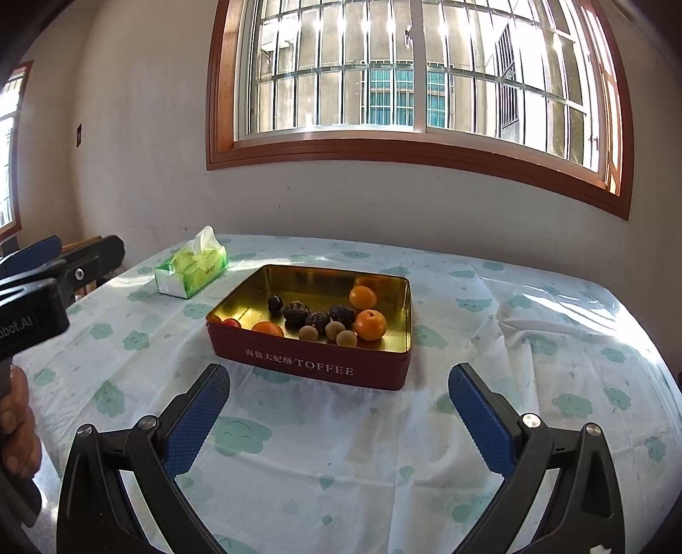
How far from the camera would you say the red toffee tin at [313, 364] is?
about 26.0 centimeters
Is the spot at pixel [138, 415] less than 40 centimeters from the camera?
yes
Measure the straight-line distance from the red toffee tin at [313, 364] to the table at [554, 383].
about 30.2 centimeters
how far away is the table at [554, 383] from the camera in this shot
about 23.2 centimeters
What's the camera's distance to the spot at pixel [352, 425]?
about 21.8 centimeters
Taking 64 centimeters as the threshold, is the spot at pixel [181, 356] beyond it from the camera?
no
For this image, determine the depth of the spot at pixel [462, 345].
about 31.6 centimeters
